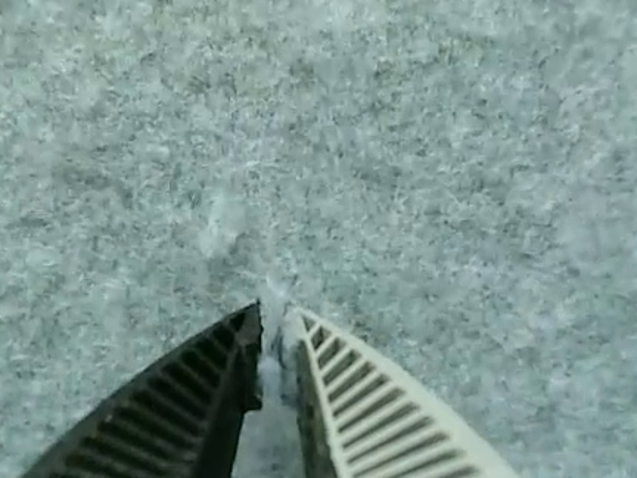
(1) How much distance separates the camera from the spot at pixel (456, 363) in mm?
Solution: The spot at pixel (456, 363) sits about 130 millimeters away.
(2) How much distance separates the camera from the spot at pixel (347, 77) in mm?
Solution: The spot at pixel (347, 77) sits about 132 millimeters away.
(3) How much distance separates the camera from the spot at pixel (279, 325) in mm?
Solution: The spot at pixel (279, 325) sits about 130 millimeters away.
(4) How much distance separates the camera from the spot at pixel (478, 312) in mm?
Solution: The spot at pixel (478, 312) sits about 131 millimeters away.
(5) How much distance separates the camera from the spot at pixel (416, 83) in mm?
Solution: The spot at pixel (416, 83) sits about 132 millimeters away.
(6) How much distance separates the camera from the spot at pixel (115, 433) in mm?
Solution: The spot at pixel (115, 433) sits about 94 millimeters away.
